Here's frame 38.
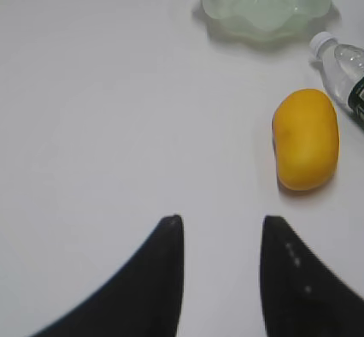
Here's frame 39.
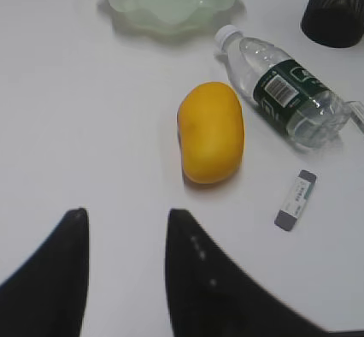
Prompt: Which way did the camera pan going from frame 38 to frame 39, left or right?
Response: right

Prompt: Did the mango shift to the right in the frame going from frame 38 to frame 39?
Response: no

